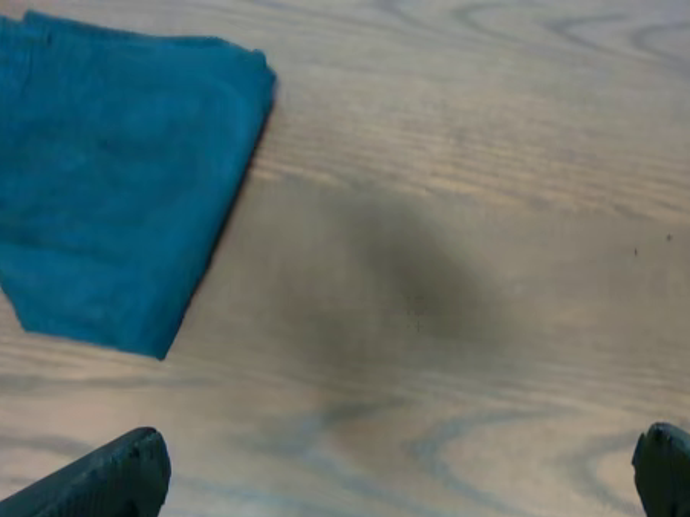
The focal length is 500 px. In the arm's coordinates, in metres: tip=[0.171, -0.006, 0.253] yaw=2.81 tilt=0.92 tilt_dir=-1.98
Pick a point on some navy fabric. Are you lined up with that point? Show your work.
Navy fabric: at (75, 175)
Spot straight below the gripper: (362, 502)
Offset right in the image: about -0.236 m
Offset up in the image: about 0.231 m
Image right, in the arm's axes = (cos(yaw), sin(yaw)) = (cos(2.81), sin(2.81)) = (-0.946, 0.326)
Image up, in the arm's axes = (-sin(yaw), cos(yaw)) = (-0.326, -0.946)
Move = offset right * image right + offset up * image up = -0.236 * (-0.946, 0.326) + 0.231 * (-0.326, -0.946) = (0.148, -0.295) m
Target = tip + move = (0.171, -0.006) + (0.148, -0.295) = (0.319, -0.301) m
Length of the move = sqrt(0.148^2 + (-0.295)^2) = 0.330 m
Lined up (within 0.02 m)? 0.330 >= 0.02, so no
